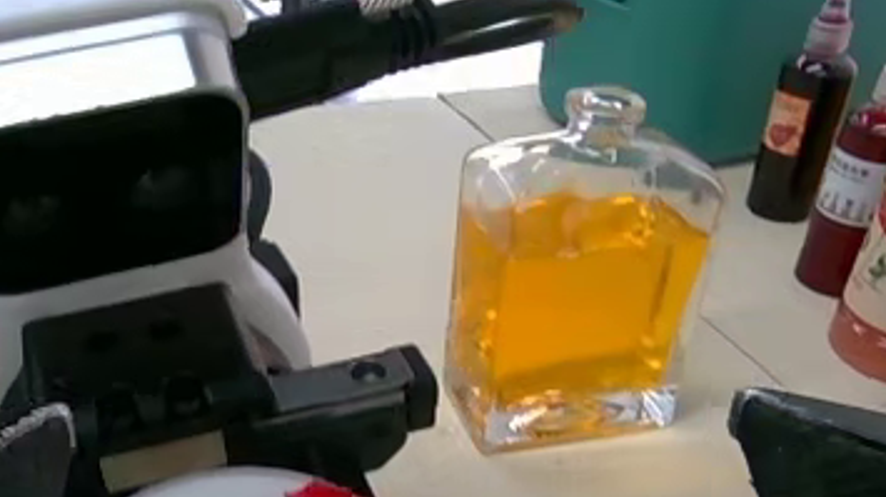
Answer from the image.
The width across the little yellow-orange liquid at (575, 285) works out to 9.1 cm.
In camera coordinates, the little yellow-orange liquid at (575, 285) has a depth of 36.9 cm.
